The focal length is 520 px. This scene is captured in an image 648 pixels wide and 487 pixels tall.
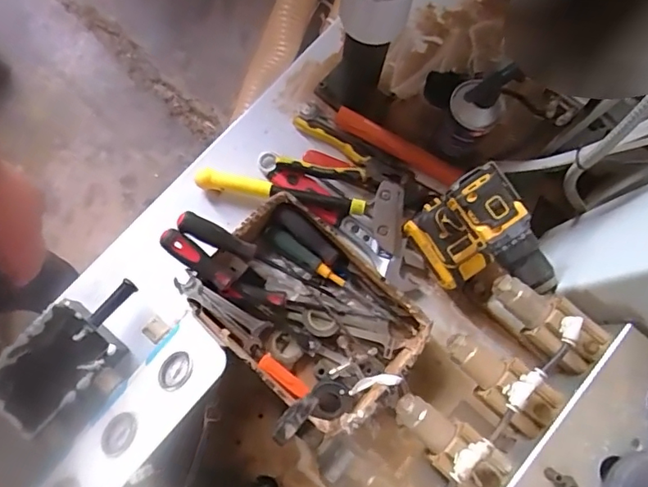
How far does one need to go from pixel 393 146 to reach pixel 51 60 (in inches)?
45.33

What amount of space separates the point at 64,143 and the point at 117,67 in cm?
25.5

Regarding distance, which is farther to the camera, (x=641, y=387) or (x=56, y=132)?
(x=56, y=132)

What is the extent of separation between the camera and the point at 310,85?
2.658ft

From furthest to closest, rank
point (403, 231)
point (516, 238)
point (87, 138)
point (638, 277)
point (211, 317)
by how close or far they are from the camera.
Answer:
point (87, 138), point (403, 231), point (211, 317), point (516, 238), point (638, 277)

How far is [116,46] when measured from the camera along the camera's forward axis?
1.453 m

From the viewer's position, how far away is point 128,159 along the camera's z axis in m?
1.367

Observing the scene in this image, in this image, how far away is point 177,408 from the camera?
1.887ft

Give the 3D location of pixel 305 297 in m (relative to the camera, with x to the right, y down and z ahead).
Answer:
(-0.026, 0.076, 0.740)

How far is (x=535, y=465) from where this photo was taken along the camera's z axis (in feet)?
1.445

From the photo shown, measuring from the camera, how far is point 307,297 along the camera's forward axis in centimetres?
73.9

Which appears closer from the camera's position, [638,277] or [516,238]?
[638,277]

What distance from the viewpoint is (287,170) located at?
2.527 ft

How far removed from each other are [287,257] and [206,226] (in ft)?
0.418

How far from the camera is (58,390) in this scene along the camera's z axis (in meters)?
0.742

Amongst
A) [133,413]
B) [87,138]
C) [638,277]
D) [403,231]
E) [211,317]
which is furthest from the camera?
[87,138]

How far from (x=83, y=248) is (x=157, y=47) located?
58.3cm

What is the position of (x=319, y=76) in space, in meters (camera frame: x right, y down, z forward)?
(-0.007, -0.261, 0.811)

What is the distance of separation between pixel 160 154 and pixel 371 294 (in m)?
0.858

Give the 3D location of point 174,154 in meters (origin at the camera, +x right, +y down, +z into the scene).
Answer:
(-0.399, -0.236, 1.374)

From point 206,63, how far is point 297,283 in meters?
0.906

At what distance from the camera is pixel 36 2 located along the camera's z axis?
57.38 inches

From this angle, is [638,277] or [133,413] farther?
[133,413]
